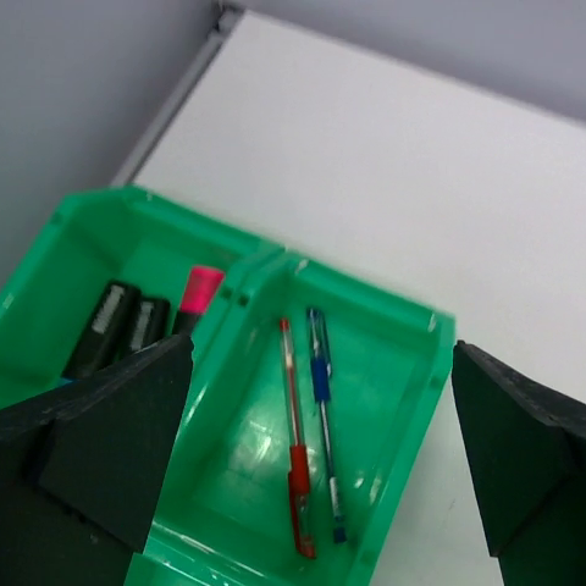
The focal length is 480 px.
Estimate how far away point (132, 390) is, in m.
0.109
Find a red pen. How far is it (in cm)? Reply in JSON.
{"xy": [298, 458], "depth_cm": 29.8}
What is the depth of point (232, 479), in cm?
29.8
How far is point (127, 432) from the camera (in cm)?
10.7
